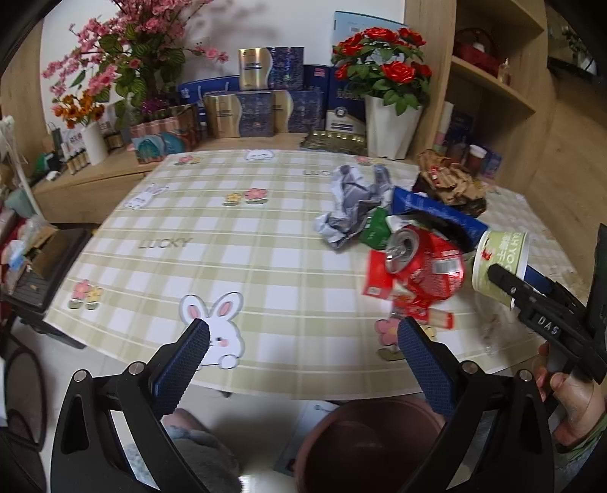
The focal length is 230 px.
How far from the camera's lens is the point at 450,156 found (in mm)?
634

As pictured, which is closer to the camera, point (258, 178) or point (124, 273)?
point (124, 273)

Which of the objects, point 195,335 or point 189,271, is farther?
point 189,271

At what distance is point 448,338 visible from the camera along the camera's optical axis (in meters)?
0.22

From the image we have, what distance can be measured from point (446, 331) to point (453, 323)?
0.02 metres

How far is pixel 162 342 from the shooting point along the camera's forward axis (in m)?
0.20

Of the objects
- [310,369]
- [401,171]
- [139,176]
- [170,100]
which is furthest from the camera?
[170,100]

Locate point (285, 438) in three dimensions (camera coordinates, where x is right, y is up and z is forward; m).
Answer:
(-0.045, -0.508, 0.486)

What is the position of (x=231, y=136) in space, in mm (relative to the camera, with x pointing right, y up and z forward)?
(-244, 405, 719)

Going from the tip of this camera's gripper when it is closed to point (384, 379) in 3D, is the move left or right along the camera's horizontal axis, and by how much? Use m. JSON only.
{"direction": "right", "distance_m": 0.080}

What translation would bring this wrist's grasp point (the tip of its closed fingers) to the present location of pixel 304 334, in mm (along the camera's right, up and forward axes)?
(3, -48, 96)

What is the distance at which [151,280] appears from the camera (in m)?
0.26

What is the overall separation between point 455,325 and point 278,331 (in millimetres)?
212

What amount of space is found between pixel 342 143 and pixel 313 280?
0.59 m

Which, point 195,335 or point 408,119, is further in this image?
point 408,119

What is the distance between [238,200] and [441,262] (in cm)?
32.8

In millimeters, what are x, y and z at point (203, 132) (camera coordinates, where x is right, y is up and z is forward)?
(-372, 452, 739)

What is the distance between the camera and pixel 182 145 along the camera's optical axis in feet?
1.95

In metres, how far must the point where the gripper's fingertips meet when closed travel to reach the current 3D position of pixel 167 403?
0.09

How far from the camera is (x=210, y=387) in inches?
7.02

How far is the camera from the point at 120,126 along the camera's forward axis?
661mm

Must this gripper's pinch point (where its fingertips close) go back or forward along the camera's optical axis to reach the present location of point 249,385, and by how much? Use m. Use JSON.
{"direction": "forward", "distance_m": 0.055}

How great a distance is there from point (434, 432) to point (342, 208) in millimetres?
404

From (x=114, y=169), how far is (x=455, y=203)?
3.311 feet

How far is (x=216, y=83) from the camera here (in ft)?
2.17

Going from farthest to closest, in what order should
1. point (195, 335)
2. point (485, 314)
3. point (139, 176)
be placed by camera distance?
point (139, 176), point (485, 314), point (195, 335)

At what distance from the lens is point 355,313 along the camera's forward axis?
246 millimetres
